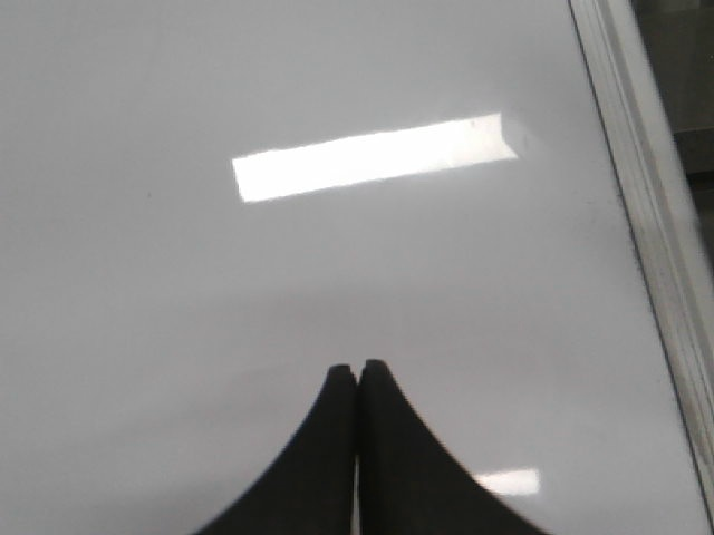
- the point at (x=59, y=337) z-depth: 0.187 m.
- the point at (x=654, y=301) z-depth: 0.177 m.
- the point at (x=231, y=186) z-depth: 0.199 m.
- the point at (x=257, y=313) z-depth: 0.186 m.
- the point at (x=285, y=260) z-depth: 0.191 m.
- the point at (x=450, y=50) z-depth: 0.210 m.
